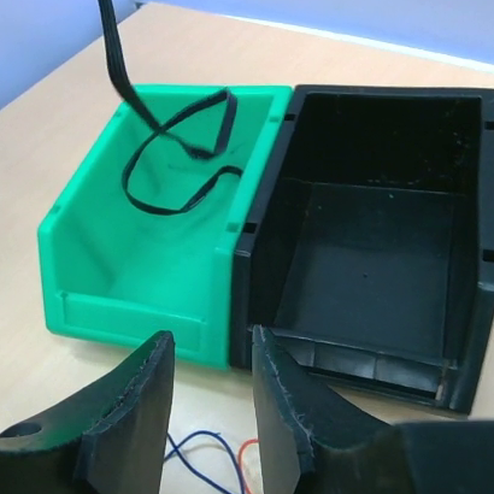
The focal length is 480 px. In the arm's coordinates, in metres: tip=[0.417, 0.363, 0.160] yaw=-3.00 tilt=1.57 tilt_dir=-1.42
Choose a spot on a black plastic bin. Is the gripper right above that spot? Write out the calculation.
Black plastic bin: pixel (369, 254)
Where the gripper would land: (268, 473)
Gap right in the image ≈ 0.075 m
Gap up in the image ≈ 0.132 m
Image right, in the arm's axes = (cos(yaw), sin(yaw)) = (cos(-3.00), sin(-3.00)) = (-0.990, -0.141)
Image up, in the arm's axes = (-sin(yaw), cos(yaw)) = (0.141, -0.990)
Move = gap right · image right + gap up · image up = 0.075 · (-0.990, -0.141) + 0.132 · (0.141, -0.990) = (-0.056, -0.141) m
Goal = tip + move = (0.417, 0.363) + (-0.056, -0.141) = (0.361, 0.222) m
Distance to move = √((-0.056)² + (-0.141)²) = 0.152 m
Lined up (within 0.02 m)? 0.152 ≥ 0.02, so no
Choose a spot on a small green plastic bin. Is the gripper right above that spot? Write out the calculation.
Small green plastic bin: pixel (128, 272)
Where the gripper would land: (268, 473)
Gap right in the image ≈ -0.092 m
Gap up in the image ≈ 0.142 m
Image right, in the arm's axes = (cos(yaw), sin(yaw)) = (cos(-3.00), sin(-3.00)) = (-0.990, -0.141)
Image up, in the arm's axes = (-sin(yaw), cos(yaw)) = (0.141, -0.990)
Move = gap right · image right + gap up · image up = -0.092 · (-0.990, -0.141) + 0.142 · (0.141, -0.990) = (0.111, -0.128) m
Goal = tip + move = (0.417, 0.363) + (0.111, -0.128) = (0.528, 0.235) m
Distance to move = √(0.111² + (-0.128)²) = 0.169 m
Lined up (within 0.02 m)? 0.169 ≥ 0.02, so no
